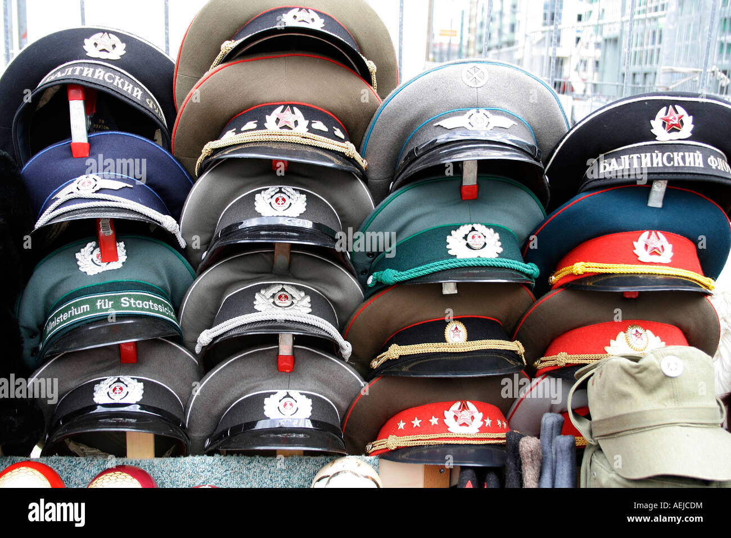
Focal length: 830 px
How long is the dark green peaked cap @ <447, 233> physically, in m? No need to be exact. 0.27
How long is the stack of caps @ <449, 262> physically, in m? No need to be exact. 0.56
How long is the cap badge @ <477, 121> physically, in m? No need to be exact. 0.11
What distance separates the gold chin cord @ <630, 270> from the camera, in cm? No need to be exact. 109
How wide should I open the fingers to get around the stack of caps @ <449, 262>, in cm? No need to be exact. 26
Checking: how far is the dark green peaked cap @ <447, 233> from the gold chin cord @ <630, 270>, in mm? 244
